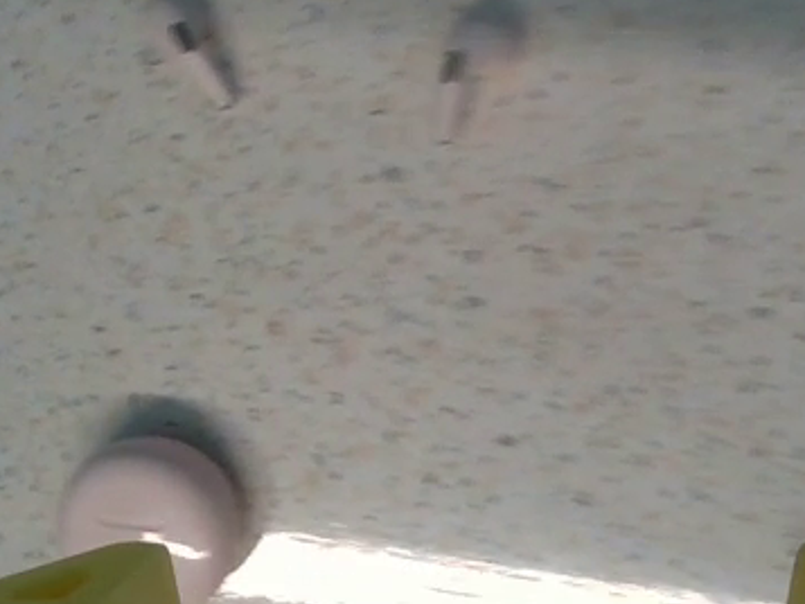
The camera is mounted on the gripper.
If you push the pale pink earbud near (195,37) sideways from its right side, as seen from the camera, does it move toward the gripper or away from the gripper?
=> away from the gripper
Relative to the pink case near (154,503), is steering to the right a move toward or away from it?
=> away from
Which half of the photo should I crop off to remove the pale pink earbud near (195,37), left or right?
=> left
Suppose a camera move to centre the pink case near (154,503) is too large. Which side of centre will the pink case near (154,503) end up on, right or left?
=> right
